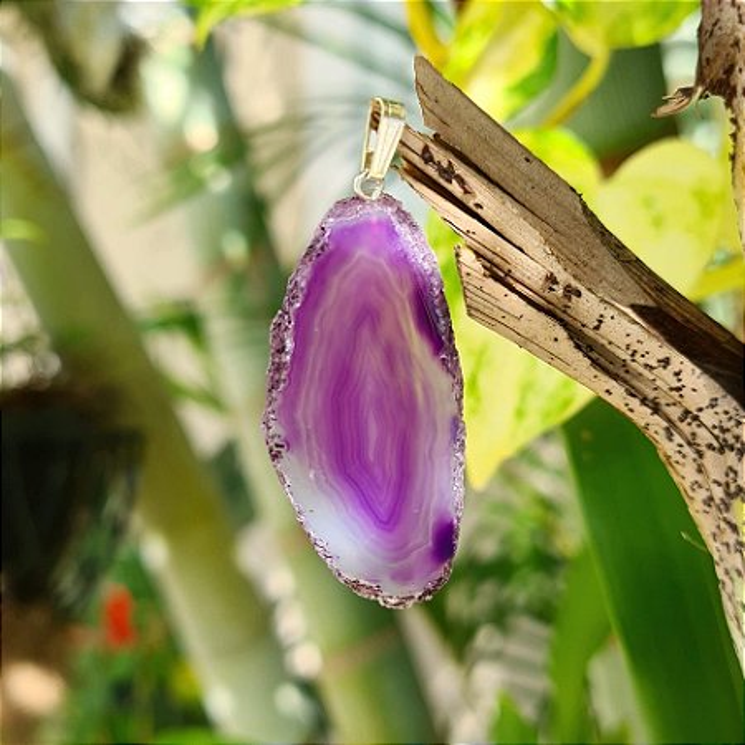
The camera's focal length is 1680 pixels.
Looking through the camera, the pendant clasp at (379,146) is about 0.22 meters away.
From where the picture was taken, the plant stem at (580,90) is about 0.28 meters away.
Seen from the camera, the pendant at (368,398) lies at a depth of 0.23 meters.
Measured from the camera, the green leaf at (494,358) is 0.26 meters away.
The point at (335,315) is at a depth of 0.23 meters.
